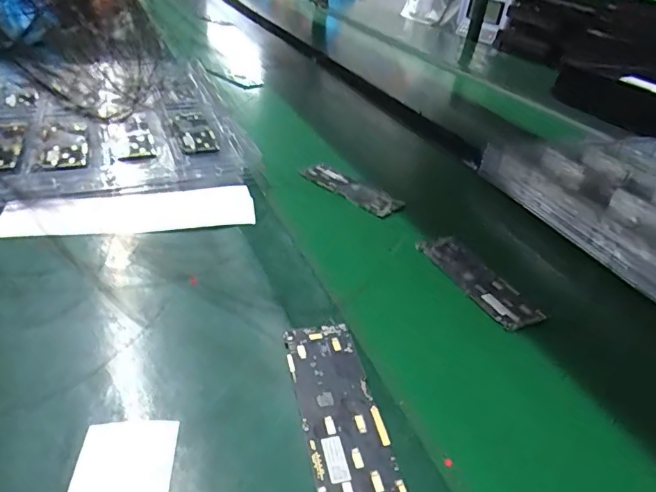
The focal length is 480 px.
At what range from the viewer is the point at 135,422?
0.859 ft

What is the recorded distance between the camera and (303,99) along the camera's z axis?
3.168ft

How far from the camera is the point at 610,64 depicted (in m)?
0.90

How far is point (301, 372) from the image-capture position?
298 millimetres

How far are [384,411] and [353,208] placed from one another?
10.72 inches

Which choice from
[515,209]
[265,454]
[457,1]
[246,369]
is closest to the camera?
[265,454]

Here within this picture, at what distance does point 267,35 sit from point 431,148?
0.55 meters

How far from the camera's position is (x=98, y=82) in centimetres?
59.8

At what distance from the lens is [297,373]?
29.6cm

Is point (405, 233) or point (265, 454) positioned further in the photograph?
point (405, 233)

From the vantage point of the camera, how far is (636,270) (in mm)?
417

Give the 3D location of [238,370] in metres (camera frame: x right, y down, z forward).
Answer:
(-0.056, 0.078, 0.299)

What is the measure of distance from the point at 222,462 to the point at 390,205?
0.33 meters

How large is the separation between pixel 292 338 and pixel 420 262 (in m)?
0.16

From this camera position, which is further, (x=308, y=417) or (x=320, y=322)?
(x=320, y=322)

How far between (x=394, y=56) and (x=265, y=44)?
40.8 centimetres

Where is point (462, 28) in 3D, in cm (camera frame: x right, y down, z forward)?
(51.9, -83.9, 182.8)

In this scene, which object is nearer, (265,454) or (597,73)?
(265,454)

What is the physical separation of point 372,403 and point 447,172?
44.7 cm

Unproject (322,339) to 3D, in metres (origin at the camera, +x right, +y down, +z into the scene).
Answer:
(-0.003, 0.063, 0.319)

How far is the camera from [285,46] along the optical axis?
1.02 m

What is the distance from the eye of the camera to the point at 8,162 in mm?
475

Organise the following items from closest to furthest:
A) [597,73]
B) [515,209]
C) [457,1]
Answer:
[515,209]
[597,73]
[457,1]
